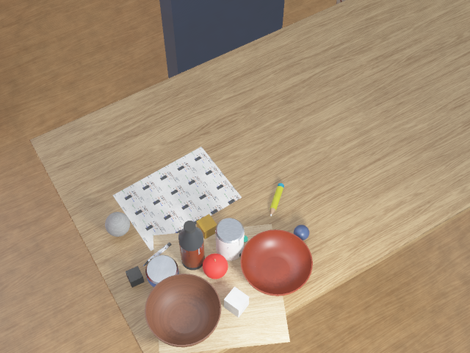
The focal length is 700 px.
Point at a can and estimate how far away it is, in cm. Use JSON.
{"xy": [230, 238], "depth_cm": 178.3}
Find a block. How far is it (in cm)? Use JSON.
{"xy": [134, 276], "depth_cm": 180.7}
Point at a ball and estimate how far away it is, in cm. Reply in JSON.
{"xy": [302, 232], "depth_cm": 187.2}
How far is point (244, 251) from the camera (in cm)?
183.4
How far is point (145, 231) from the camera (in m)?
1.917
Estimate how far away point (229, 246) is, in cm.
179.6
